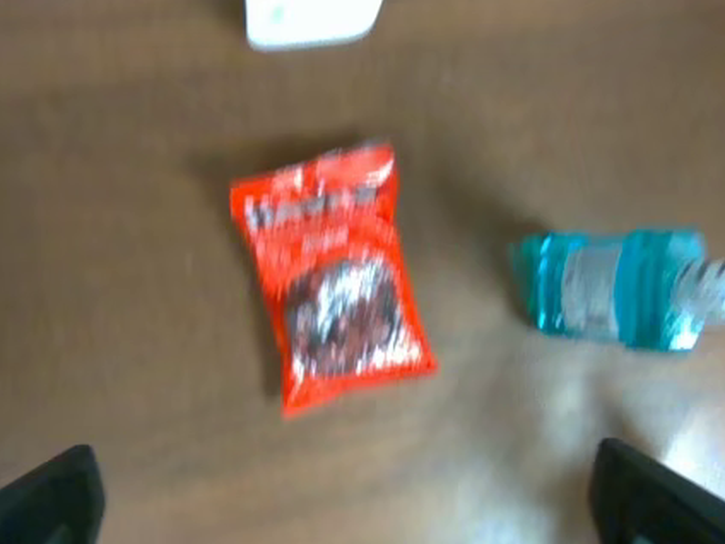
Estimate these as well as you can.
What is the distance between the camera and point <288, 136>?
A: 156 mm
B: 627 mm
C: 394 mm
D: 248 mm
C
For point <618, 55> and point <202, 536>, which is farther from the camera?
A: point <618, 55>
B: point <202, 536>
A
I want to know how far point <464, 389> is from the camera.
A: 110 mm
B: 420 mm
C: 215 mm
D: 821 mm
B
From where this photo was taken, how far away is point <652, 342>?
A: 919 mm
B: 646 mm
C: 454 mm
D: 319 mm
D
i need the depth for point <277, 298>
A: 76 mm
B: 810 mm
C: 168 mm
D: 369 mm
D
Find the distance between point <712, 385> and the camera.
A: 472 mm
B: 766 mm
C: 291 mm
A
